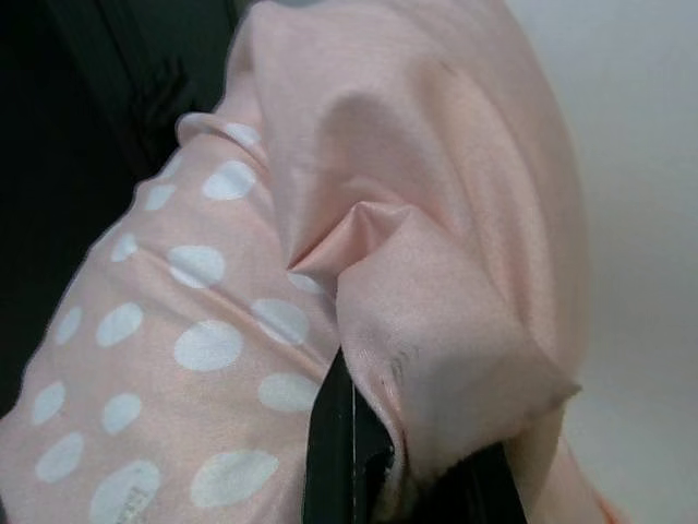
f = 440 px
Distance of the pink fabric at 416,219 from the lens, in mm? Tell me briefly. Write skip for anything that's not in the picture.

In this image, the depth of the pink fabric at 416,219 is roughly 76 millimeters.

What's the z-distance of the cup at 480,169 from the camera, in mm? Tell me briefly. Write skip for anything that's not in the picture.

skip

